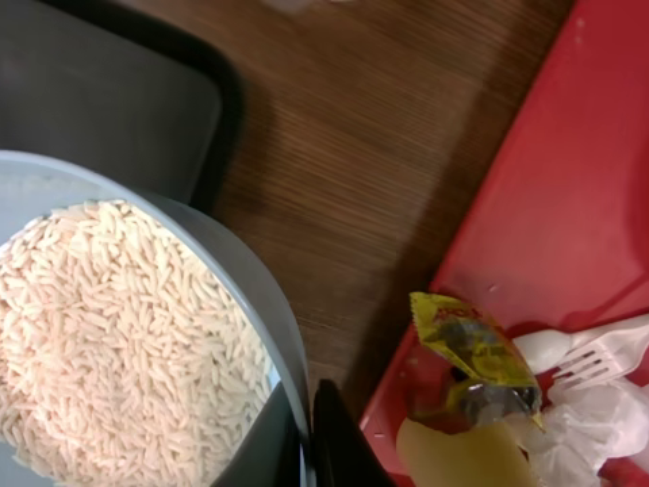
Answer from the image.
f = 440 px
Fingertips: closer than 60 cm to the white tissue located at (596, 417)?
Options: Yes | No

Yes

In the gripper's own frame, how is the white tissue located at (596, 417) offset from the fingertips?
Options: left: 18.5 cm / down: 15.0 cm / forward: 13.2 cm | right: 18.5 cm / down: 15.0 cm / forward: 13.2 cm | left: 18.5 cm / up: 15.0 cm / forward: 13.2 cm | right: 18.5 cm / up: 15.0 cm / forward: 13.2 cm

right: 18.5 cm / down: 15.0 cm / forward: 13.2 cm

